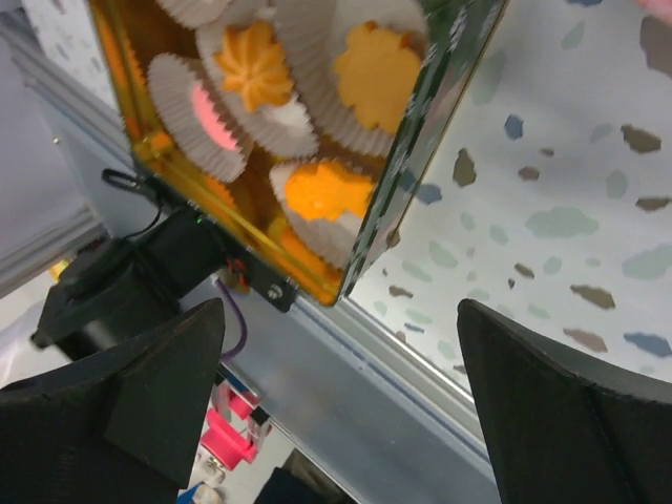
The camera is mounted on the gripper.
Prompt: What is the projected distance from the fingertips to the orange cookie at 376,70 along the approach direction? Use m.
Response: 0.075m

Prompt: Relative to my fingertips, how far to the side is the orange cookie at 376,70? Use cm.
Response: right: 1.4cm

